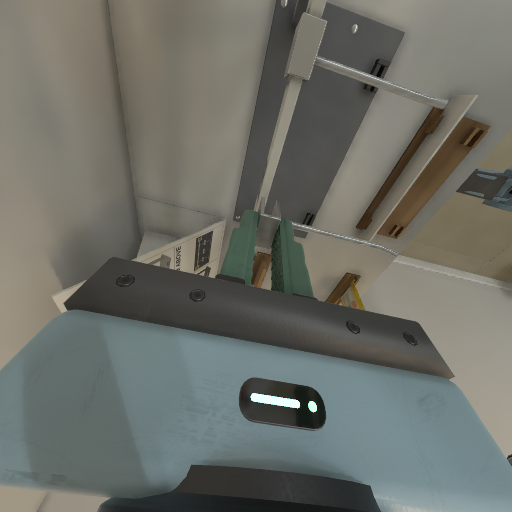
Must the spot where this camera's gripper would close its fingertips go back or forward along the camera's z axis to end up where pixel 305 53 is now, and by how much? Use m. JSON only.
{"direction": "back", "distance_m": 0.032}

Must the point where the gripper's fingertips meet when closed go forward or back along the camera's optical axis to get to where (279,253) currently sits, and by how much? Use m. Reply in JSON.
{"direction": "back", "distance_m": 0.039}

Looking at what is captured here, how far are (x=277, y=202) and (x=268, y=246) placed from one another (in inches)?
1.40

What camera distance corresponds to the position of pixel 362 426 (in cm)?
4.3

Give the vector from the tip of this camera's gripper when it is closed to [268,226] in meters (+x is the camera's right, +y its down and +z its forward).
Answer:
(0.001, 0.003, -0.016)

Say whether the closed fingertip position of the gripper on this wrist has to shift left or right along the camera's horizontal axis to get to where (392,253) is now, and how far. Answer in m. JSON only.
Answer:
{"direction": "right", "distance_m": 0.104}

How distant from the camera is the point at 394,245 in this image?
18.28 inches

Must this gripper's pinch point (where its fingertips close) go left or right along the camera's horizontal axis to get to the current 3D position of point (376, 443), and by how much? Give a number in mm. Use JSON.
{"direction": "right", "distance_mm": 18}

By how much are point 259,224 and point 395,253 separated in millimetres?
115

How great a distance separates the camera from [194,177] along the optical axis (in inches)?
15.51

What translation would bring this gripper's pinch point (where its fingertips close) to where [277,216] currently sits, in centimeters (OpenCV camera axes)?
(0.7, -0.4, -1.7)

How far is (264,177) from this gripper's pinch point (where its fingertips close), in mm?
46

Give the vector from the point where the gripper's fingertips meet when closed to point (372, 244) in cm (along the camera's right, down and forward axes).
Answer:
(8.8, 1.3, 1.3)

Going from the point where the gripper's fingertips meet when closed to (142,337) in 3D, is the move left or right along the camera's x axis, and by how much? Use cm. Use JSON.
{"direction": "left", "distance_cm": 3.3}

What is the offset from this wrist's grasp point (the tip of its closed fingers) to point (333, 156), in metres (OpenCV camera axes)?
(0.129, -0.151, 0.199)

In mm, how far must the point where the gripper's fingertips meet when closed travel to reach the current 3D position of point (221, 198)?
295

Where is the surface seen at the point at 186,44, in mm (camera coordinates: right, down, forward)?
(-98, -297, 281)

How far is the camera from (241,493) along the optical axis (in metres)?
0.029

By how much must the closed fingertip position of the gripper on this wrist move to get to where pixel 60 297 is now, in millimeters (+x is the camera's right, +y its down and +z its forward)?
(-231, 70, 78)
